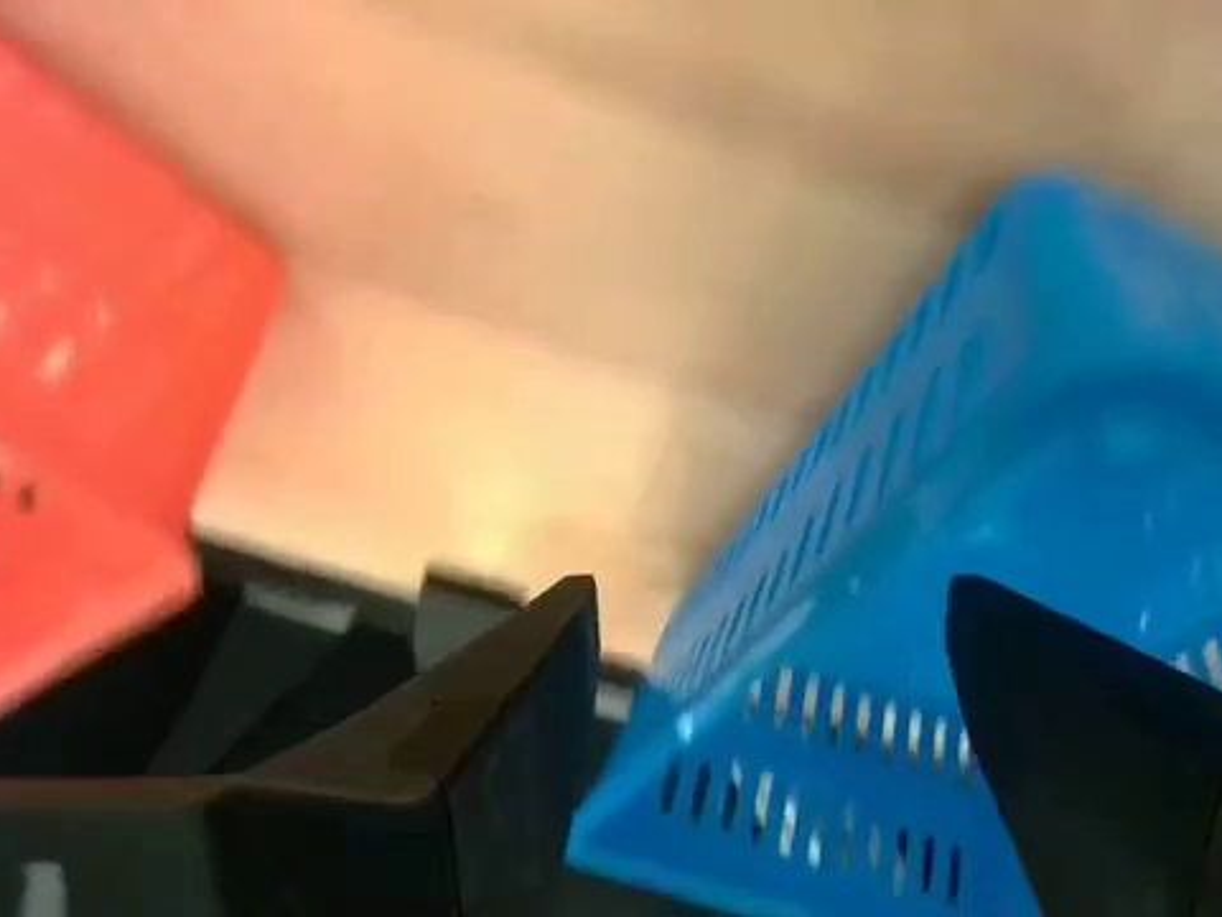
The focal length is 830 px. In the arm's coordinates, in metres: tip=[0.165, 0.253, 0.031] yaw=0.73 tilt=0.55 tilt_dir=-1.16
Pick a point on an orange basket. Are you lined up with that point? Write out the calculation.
Orange basket: at (87, 289)
Spot straight below the gripper: (797, 528)
Gap right in the picture: about -0.093 m
Gap up in the picture: about 0.030 m
Picture right, in the arm's axes = (cos(yaw), sin(yaw)) = (cos(0.73), sin(0.73)) = (0.745, 0.667)
Picture up, in the arm's axes = (-sin(yaw), cos(yaw)) = (-0.667, 0.745)
Move = gap right * picture right + gap up * picture up = -0.093 * (0.745, 0.667) + 0.030 * (-0.667, 0.745) = (-0.089, -0.040) m
Target = tip + move = (0.165, 0.253) + (-0.089, -0.040) = (0.076, 0.213) m
Length of the move = sqrt((-0.089)^2 + (-0.040)^2) = 0.098 m
Lined up (within 0.02 m)? 0.098 >= 0.02, so no
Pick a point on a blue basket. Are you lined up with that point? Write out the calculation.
Blue basket: at (1123, 436)
Spot straight below the gripper: (797, 528)
Gap right in the picture: about 0.047 m
Gap up in the picture: about 0.002 m
Picture right, in the arm's axes = (cos(yaw), sin(yaw)) = (cos(0.73), sin(0.73)) = (0.745, 0.667)
Picture up, in the arm's axes = (-sin(yaw), cos(yaw)) = (-0.667, 0.745)
Move = gap right * picture right + gap up * picture up = 0.047 * (0.745, 0.667) + 0.002 * (-0.667, 0.745) = (0.034, 0.033) m
Target = tip + move = (0.165, 0.253) + (0.034, 0.033) = (0.199, 0.286) m
Length of the move = sqrt(0.034^2 + 0.033^2) = 0.047 m
Lined up (within 0.02 m)? 0.047 >= 0.02, so no
